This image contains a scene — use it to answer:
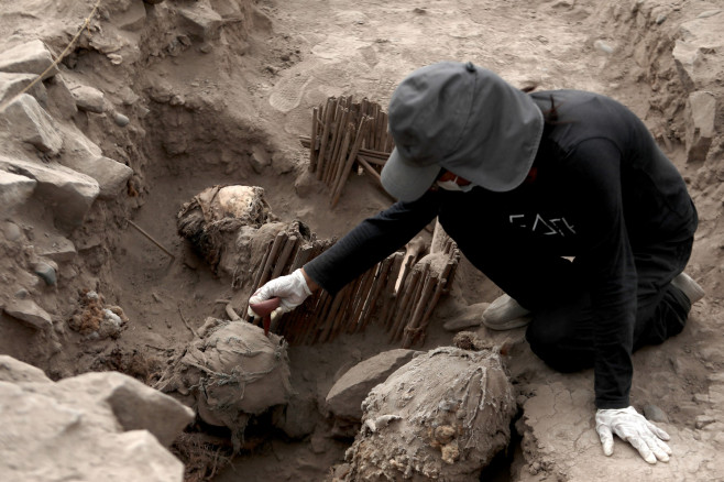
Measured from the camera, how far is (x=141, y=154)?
389 centimetres

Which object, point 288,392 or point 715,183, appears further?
point 715,183

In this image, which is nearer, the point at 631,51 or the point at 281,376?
the point at 281,376

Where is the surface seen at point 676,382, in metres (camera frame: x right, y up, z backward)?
(1.21, -0.54, -2.56)

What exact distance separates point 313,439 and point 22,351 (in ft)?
4.03

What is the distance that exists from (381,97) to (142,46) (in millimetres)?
1572

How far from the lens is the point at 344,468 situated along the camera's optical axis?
260 cm

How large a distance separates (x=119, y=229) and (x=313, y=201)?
114cm

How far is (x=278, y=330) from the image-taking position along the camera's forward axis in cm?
307

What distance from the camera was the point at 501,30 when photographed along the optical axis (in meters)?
5.46

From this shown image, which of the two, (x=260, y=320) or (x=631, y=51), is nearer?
(x=260, y=320)

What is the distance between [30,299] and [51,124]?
2.85 feet

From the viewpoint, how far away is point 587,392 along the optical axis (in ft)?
8.29

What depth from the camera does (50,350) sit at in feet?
8.50

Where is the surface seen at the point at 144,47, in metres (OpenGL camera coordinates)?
(-1.32, 1.17, -4.04)

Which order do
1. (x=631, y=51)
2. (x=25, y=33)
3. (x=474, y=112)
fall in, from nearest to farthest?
(x=474, y=112) < (x=25, y=33) < (x=631, y=51)

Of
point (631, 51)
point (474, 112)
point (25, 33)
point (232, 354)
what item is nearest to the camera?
point (474, 112)

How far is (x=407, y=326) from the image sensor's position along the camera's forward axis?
3082 mm

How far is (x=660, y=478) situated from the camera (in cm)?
212

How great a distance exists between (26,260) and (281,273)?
3.39ft

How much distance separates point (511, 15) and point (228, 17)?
8.04 ft

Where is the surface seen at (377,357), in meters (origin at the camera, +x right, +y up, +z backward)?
(0.07, -0.50, -2.87)

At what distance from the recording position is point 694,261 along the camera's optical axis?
3.25 m
